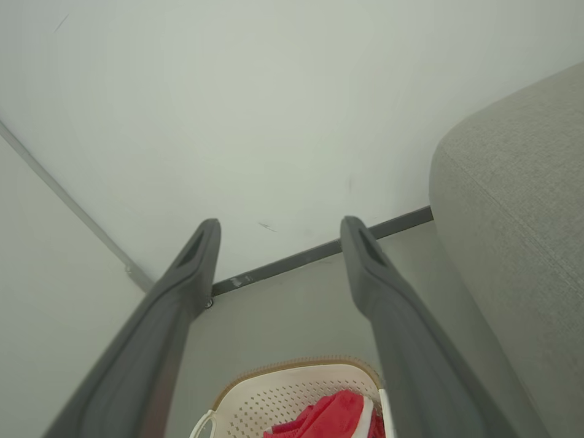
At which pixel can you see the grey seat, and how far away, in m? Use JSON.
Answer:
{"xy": [565, 199], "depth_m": 0.271}

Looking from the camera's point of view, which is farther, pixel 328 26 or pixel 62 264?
pixel 62 264

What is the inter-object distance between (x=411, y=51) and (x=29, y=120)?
939 millimetres

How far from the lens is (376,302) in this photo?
8.3 centimetres

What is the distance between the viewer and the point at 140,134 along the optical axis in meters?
0.771

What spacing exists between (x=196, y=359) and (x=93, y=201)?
0.572 metres

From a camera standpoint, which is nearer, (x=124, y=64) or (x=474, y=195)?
(x=474, y=195)

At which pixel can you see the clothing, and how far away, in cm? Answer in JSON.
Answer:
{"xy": [332, 418], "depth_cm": 45.2}

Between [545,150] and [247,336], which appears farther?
[247,336]

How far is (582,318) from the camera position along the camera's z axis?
0.733 ft

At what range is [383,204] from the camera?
2.752 ft

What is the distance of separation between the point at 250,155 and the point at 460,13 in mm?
504

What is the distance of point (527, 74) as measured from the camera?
2.176 feet

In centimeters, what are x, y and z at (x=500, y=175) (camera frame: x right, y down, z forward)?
(22.3, -4.6, 34.7)

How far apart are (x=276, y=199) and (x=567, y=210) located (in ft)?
2.112

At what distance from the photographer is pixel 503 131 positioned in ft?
1.257

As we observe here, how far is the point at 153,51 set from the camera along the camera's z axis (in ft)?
2.204

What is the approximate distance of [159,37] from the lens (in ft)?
2.151

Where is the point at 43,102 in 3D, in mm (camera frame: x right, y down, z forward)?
(-627, -297, 736)
